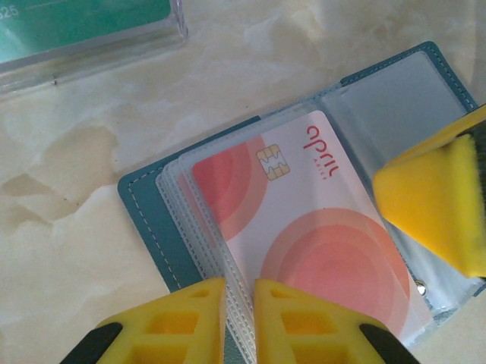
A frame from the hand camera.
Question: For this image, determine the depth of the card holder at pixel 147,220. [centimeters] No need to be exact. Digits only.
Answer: 10

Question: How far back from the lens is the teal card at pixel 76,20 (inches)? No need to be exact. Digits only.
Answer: 4

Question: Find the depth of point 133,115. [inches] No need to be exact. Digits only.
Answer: 4

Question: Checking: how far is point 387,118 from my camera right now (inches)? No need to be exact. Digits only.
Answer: 5

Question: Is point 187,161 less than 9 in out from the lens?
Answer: Yep

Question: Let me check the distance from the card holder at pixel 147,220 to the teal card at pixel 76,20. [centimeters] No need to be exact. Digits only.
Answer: 7

